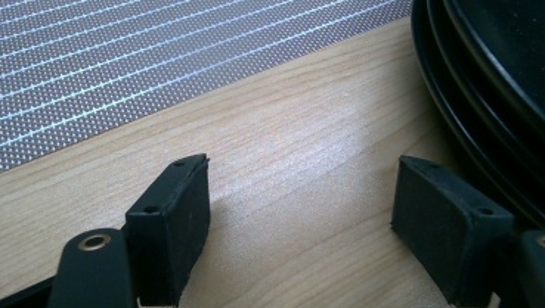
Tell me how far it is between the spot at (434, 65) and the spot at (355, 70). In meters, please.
about 0.042 meters

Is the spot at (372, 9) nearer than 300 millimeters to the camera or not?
yes

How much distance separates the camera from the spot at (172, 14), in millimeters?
about 160 millimeters

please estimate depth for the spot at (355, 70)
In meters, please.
about 0.142 meters

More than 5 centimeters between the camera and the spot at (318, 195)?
yes

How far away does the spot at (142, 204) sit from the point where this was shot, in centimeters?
about 6.8 centimeters

